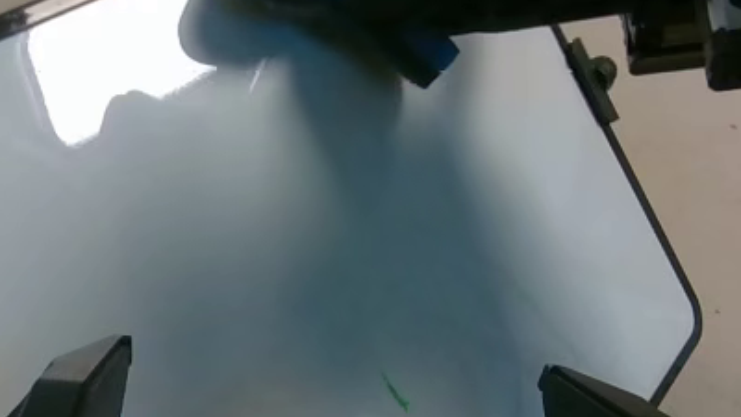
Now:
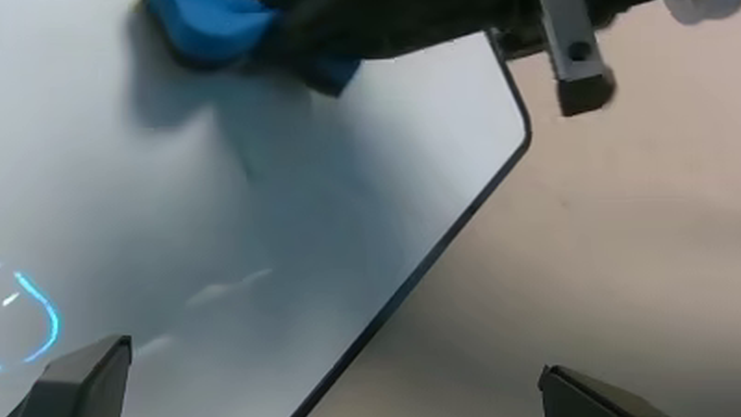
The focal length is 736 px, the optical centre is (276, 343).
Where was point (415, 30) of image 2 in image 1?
moved
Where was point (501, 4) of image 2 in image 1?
moved
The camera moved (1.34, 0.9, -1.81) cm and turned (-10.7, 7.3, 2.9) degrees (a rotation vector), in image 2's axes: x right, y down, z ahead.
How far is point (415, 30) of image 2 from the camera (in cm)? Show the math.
In image 1: it moved, so can't triangulate
Depth: about 22.5 cm
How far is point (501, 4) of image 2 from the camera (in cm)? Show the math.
In image 1: it moved, so can't triangulate
Depth: about 21.7 cm
